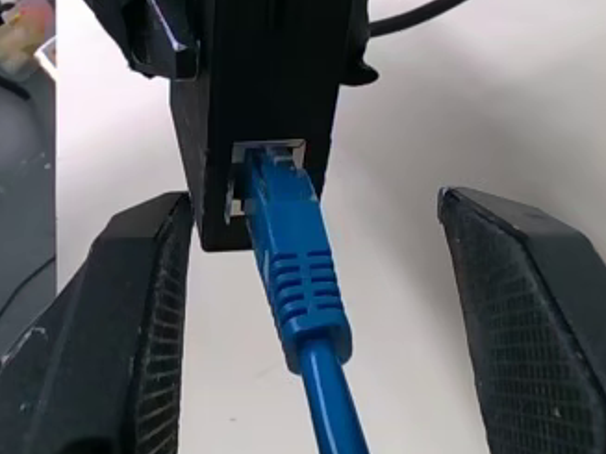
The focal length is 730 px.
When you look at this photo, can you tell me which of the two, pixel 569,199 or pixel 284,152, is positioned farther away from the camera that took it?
Pixel 569,199
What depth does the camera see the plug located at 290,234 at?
100 millimetres
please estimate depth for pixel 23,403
61 millimetres
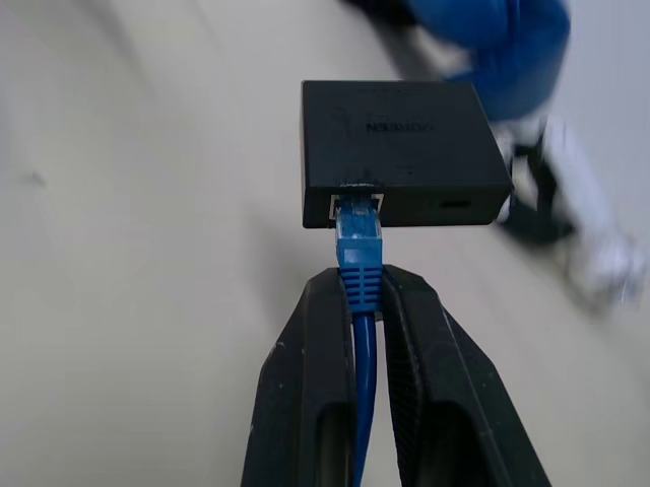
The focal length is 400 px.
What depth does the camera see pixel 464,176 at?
101 millimetres
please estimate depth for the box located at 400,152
104 millimetres
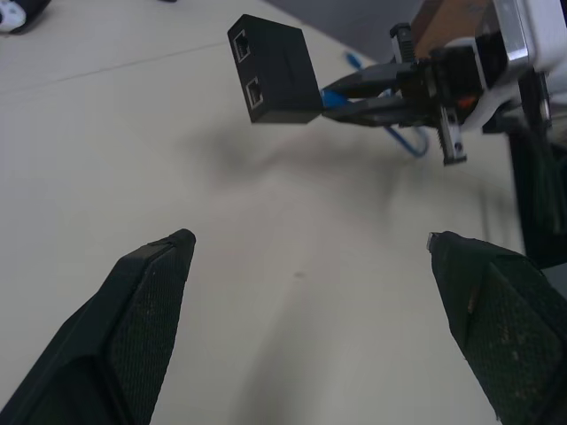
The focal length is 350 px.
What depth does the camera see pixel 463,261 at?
82 millimetres
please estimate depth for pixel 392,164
366 millimetres
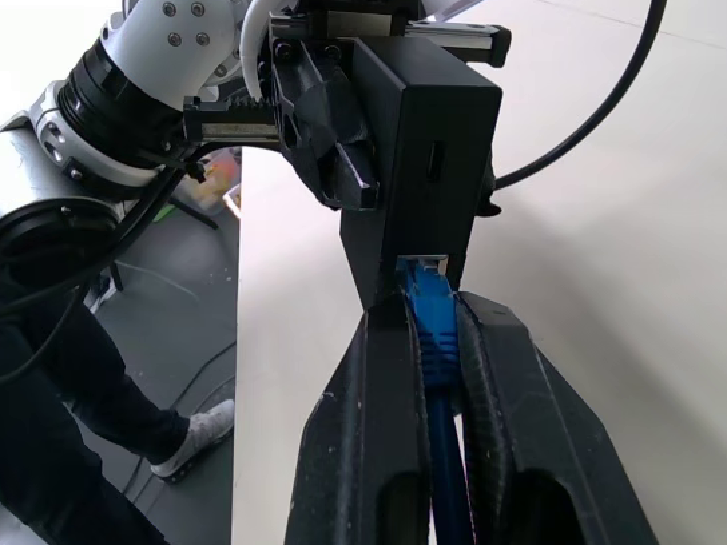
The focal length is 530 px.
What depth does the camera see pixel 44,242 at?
248 millimetres
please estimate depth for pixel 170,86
226 millimetres
